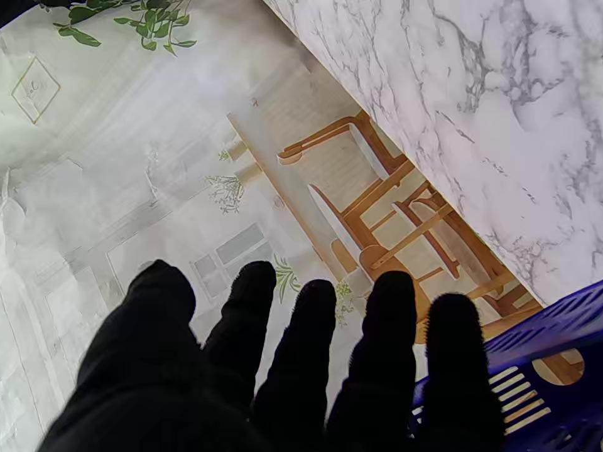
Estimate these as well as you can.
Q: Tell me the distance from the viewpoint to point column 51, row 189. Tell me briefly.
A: Approximately 72.3 cm.
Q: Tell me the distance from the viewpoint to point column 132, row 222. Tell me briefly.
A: Approximately 68.0 cm.
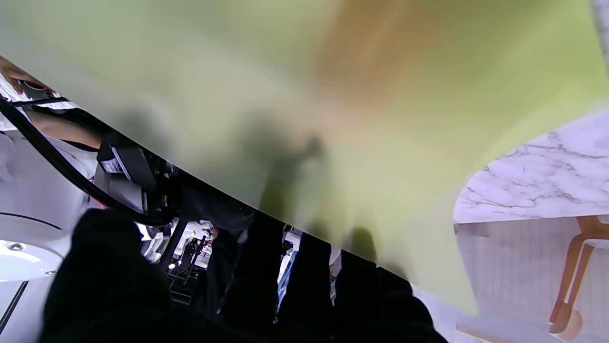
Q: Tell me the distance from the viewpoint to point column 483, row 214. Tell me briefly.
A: Approximately 40.6 cm.
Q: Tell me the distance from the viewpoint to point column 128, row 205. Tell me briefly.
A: Approximately 18.0 cm.
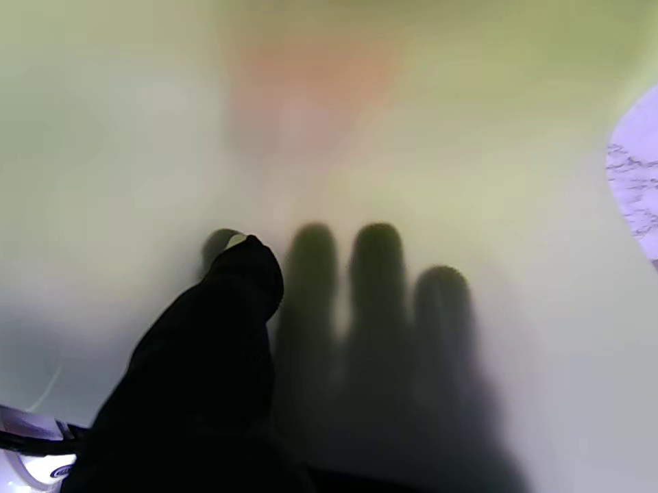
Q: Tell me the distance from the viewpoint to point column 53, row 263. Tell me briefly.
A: Approximately 10.4 cm.
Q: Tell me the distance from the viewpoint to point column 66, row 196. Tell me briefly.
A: Approximately 10.5 cm.
